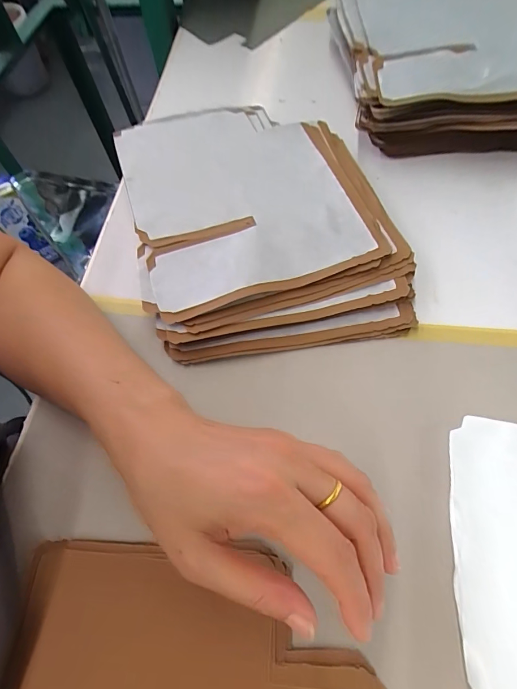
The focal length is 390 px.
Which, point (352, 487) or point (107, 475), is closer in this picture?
point (352, 487)

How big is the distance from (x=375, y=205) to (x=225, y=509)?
0.287 m

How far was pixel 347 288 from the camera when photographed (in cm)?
31.1

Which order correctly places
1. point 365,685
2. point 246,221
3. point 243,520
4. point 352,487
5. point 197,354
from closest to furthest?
1. point 243,520
2. point 352,487
3. point 365,685
4. point 197,354
5. point 246,221

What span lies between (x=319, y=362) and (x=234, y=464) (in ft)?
0.495

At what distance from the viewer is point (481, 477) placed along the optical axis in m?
0.251

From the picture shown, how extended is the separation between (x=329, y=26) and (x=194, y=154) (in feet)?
0.910

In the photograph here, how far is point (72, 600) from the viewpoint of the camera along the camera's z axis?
0.228 m

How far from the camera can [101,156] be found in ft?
6.414

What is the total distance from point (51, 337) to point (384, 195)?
1.091 ft

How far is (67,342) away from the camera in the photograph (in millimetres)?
247

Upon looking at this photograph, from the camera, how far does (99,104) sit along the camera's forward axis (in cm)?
114.0

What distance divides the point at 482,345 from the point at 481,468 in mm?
96

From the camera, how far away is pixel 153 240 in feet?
1.074

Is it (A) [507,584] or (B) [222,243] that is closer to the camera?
(A) [507,584]

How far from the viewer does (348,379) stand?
11.81 inches

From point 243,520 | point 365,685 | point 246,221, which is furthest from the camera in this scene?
point 246,221

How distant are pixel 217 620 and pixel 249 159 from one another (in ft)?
1.215

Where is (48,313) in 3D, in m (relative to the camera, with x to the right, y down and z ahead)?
(-0.141, -0.021, 0.263)

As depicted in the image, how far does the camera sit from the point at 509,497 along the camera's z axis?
0.809 ft

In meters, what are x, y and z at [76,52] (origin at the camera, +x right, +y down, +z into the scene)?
(-0.510, -0.817, 1.089)

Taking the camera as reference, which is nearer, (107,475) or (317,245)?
(107,475)

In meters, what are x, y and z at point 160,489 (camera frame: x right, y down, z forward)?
(-0.045, 0.067, 0.180)
